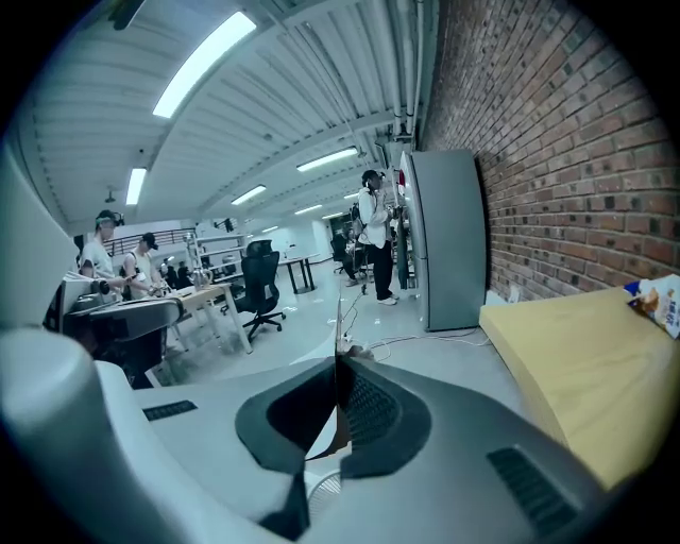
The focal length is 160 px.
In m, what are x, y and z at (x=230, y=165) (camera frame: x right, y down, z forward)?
(-2.167, -2.215, 2.399)

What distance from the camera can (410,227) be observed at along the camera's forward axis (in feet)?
4.706

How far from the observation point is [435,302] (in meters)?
1.233

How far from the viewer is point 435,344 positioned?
1.151 m

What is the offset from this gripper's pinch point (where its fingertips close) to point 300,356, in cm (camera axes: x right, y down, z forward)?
(-36.0, 65.5, 124.6)

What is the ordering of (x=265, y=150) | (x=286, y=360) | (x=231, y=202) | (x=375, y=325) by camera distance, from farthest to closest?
(x=231, y=202) > (x=265, y=150) > (x=375, y=325) > (x=286, y=360)

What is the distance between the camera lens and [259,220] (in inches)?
175.60

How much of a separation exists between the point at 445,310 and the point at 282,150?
362.8 centimetres

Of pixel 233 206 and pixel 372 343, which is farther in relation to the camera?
pixel 233 206

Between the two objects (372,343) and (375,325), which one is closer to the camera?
(372,343)

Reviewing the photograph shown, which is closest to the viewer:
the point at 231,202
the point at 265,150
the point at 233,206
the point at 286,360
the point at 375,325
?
the point at 286,360

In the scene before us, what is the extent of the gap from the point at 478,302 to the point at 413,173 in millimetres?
1175

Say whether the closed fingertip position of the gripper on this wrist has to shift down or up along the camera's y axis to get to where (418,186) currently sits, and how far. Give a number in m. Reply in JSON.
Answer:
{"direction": "up", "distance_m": 0.742}

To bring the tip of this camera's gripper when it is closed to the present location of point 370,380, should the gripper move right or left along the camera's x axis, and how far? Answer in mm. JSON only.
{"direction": "right", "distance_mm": 23}

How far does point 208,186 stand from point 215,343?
3.431 meters

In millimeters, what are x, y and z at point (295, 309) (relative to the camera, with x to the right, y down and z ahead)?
(-715, 502, 2492)

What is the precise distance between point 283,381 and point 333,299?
8.656 feet

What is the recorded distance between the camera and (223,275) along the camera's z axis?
4060 mm

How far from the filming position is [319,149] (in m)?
2.677

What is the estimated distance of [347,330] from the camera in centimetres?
163.4

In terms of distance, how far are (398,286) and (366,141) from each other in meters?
2.944

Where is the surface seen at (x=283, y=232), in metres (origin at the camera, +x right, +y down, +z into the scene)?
(-1.680, -1.345, 4.450)

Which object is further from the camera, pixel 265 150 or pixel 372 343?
pixel 265 150

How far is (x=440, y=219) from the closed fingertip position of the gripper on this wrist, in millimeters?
1312

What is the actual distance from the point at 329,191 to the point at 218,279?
12.896 feet

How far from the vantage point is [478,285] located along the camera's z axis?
42.85 inches

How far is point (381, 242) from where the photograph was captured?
1.805m
